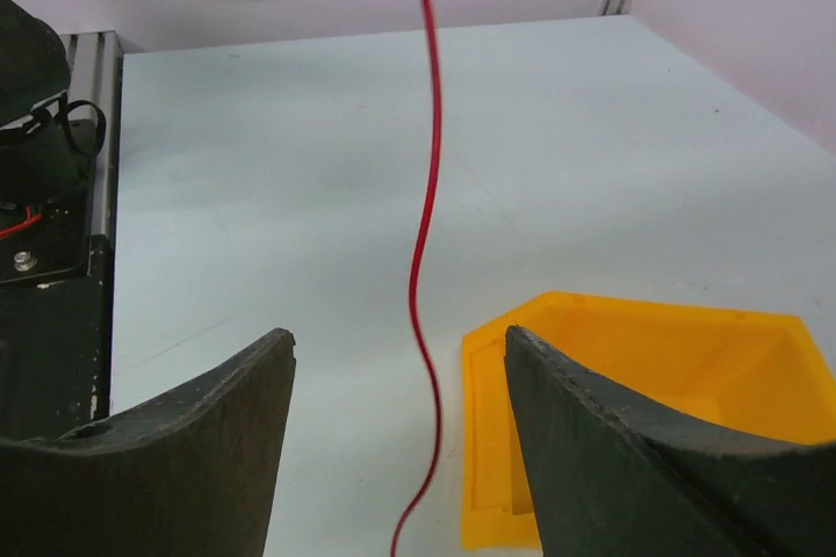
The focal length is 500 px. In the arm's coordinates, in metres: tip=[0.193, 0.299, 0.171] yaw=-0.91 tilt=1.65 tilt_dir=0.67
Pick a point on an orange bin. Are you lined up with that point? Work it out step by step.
Orange bin: pixel (729, 364)
Where the gripper would land if lowered straight down: (379, 517)
Offset right in the image ~ 0.200 m
Offset up in the image ~ 0.074 m
Image right, in the arm's axes = (cos(yaw), sin(yaw)) = (cos(-0.91), sin(-0.91)) = (0.614, -0.790)
Image up, in the arm's axes = (-sin(yaw), cos(yaw)) = (0.790, 0.614)
Move = offset right * image right + offset up * image up = 0.200 * (0.614, -0.790) + 0.074 * (0.790, 0.614) = (0.181, -0.113) m
Goal = tip + move = (0.193, 0.299) + (0.181, -0.113) = (0.374, 0.186) m
Distance to move = sqrt(0.181**2 + (-0.113)**2) = 0.213 m
Lined up (within 0.02 m)? 0.213 >= 0.02, so no
